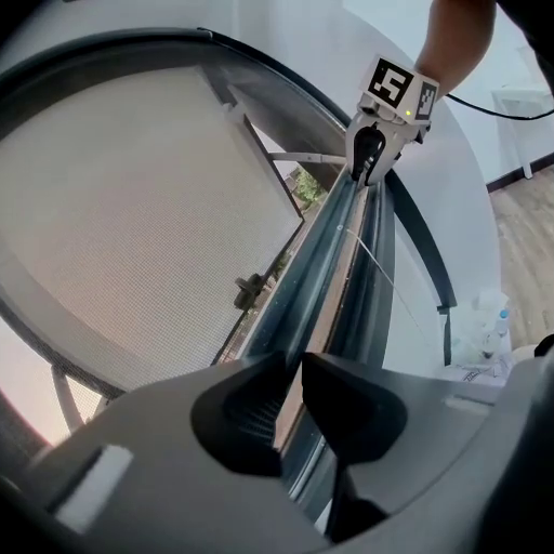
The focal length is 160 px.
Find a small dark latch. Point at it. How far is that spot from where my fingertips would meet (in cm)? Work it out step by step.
Where the fingertips would meet: at (305, 348), depth ≈ 11.0 cm
Small dark latch: at (249, 289), depth ≈ 47.3 cm
Forward = object depth - fingertip depth = 47.3 - 11.0 = 36.3 cm
Right of the fingertips ≈ -14.0 cm
Down from the fingertips ≈ -0.7 cm
Distance = sqrt(forward^2 + right^2 + down^2) = sqrt(36.3^2 + (-14.0)^2 + (-0.7)^2) = 38.9 cm
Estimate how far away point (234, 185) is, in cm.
45.7
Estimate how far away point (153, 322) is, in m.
0.289
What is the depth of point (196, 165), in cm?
35.8
